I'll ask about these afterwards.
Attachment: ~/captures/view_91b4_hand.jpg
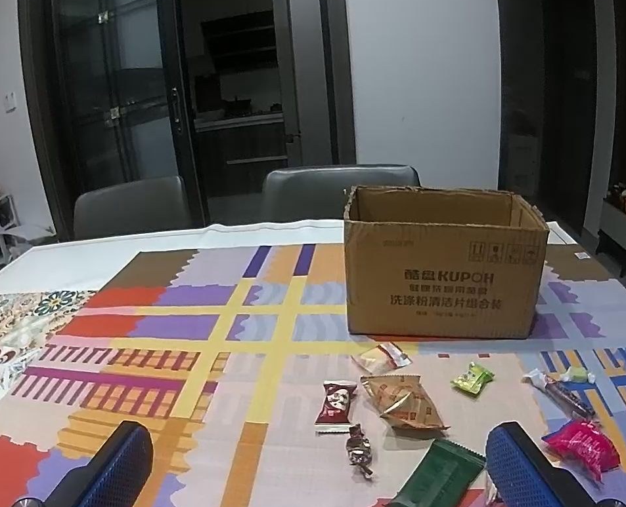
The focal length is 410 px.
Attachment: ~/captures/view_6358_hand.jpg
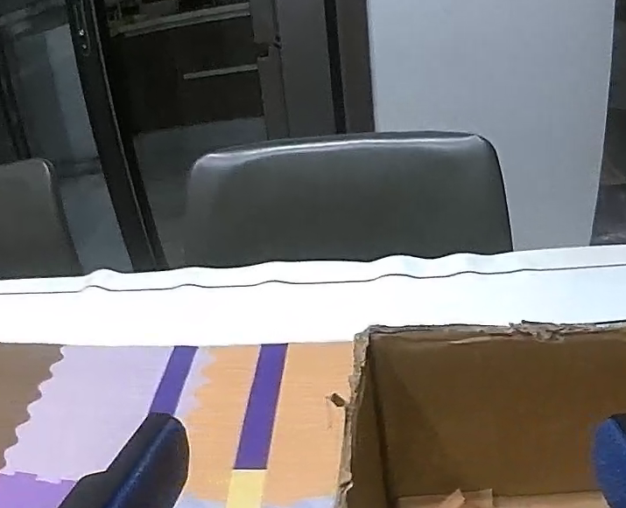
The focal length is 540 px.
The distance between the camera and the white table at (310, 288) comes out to 55 centimeters.
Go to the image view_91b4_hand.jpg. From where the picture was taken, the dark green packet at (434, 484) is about 28 centimeters away.
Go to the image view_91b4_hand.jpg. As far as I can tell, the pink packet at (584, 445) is 26 centimeters from the camera.
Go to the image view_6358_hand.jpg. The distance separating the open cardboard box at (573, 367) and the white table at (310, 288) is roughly 34 centimeters.
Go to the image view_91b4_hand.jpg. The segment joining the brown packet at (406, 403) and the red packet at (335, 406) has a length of 7 centimeters.
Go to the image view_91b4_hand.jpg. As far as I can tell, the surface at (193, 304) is 61 centimeters from the camera.
